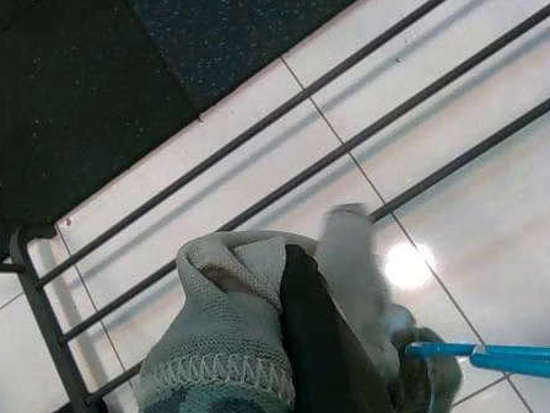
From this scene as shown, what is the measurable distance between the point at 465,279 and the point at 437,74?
1.064ft

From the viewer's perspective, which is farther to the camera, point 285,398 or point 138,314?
point 138,314

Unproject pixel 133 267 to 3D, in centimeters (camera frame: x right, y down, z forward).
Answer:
(-25.7, 10.9, 87.7)

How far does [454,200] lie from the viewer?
2.603 feet

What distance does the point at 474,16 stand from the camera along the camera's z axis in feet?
2.671

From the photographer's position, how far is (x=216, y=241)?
93mm

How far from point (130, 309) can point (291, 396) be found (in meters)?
0.862

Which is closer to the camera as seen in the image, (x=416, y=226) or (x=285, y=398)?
(x=285, y=398)

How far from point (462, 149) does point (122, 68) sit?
61.8cm

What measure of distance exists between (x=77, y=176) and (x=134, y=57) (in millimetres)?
250

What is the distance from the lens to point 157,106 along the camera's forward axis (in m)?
0.896

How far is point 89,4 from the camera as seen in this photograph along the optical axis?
3.140 ft

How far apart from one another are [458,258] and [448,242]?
2.8 cm

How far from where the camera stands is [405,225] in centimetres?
80.3

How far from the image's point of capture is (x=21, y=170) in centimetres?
93.4

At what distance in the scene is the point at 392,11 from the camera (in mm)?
836

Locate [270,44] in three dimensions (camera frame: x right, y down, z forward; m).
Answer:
(-0.009, -0.282, 0.868)

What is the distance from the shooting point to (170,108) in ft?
2.921

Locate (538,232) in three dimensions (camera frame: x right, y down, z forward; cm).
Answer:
(38.7, 3.9, 76.8)

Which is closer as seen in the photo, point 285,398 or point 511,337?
point 285,398

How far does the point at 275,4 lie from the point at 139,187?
0.407 meters
